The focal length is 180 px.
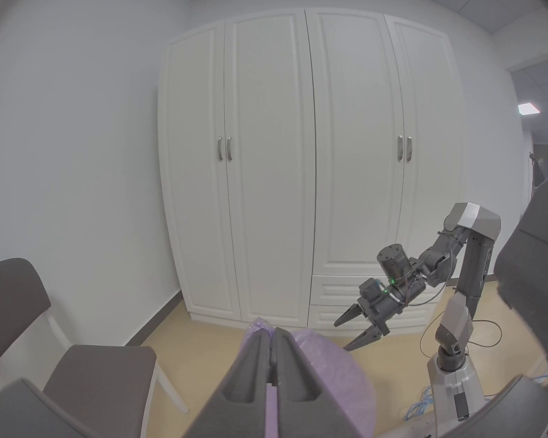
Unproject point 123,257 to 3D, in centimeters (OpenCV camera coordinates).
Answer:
(-83.6, 19.8, 80.2)

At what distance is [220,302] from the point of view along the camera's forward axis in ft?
3.245

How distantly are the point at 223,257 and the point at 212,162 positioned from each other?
1.574 feet

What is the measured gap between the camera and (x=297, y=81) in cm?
68.8

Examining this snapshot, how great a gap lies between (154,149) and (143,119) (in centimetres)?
21.1

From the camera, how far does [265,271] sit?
897 mm

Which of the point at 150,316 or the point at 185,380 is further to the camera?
the point at 150,316

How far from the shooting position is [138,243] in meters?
0.919

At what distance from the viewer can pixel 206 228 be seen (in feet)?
2.942

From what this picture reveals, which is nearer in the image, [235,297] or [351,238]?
[351,238]

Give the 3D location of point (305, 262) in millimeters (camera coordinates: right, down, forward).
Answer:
(153, 210, 855)

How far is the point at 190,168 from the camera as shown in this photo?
2.759 feet

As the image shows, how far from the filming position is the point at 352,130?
0.702 m

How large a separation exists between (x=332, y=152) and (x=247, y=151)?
1.208 ft

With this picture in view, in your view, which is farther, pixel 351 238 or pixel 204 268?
pixel 204 268

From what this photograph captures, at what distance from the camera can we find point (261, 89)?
717 millimetres

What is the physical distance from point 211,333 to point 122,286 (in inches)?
24.16

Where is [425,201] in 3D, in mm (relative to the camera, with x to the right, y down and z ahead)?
(708, -99, 706)

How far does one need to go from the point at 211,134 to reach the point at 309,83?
49.4cm

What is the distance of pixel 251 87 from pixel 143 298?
1.315m

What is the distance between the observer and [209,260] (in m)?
0.935
